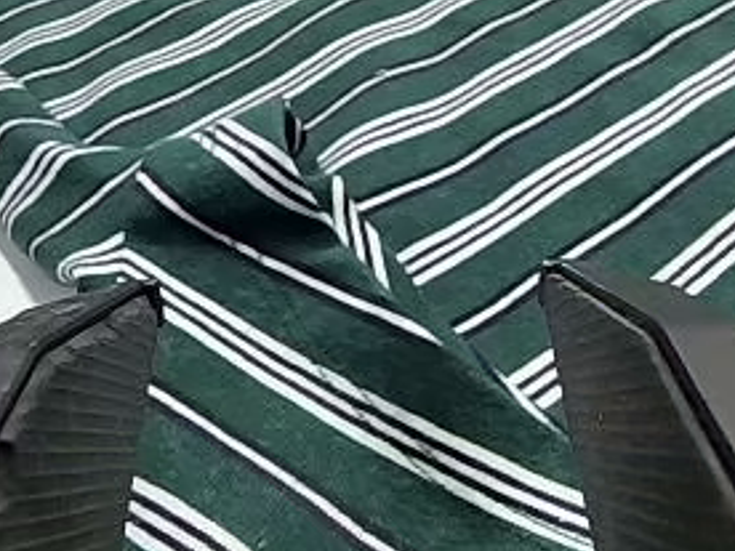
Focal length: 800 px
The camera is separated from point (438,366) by 6.5 inches.
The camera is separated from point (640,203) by 8.0 inches.
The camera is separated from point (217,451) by 6.3 inches.
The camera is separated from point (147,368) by 3.8 inches.
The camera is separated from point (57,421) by 2.7 inches.
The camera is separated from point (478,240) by 7.9 inches.
